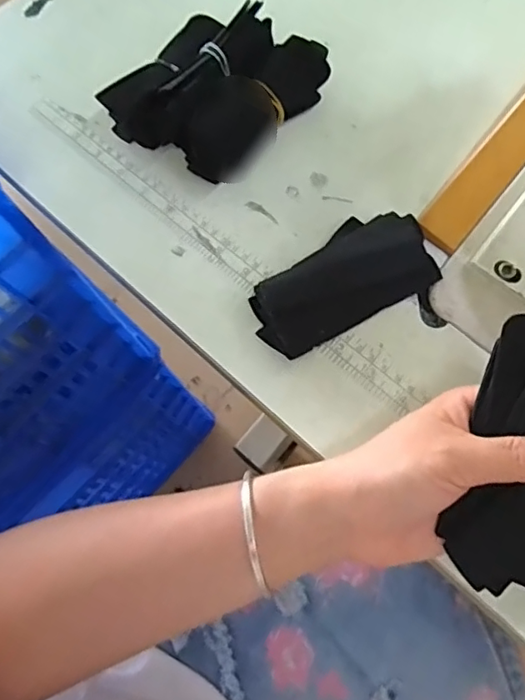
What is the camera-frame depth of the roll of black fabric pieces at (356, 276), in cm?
37.1
